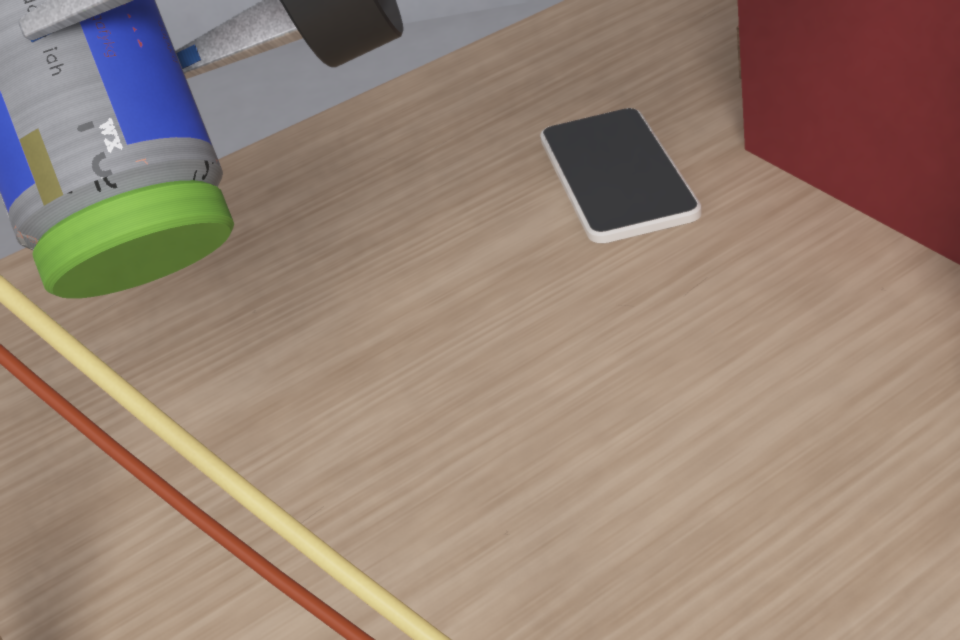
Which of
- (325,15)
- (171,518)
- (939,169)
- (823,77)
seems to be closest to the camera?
(325,15)

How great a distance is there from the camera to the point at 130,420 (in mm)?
711

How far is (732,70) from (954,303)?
30.0cm

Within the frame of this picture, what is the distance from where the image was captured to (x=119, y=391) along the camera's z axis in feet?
0.910

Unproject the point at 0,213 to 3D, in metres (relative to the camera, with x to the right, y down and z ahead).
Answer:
(-0.930, -0.206, 2.579)

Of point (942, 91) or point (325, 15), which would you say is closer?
point (325, 15)

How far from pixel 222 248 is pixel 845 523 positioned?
437mm

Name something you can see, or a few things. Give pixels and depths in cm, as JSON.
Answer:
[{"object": "jar", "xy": [105, 152], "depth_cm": 40.8}]

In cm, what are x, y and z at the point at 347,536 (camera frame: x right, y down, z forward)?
(-6.1, 10.0, 61.4)

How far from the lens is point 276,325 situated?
761 mm

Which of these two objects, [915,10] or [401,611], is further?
[915,10]

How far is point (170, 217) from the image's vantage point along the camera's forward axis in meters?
0.413

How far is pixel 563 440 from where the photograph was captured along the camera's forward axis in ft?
2.111

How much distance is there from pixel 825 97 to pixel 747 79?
0.068 meters

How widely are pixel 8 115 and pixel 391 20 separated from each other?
0.123 meters

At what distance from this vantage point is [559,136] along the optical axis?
2.847ft

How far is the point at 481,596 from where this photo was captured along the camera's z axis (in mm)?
572

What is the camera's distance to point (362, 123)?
3.103 ft
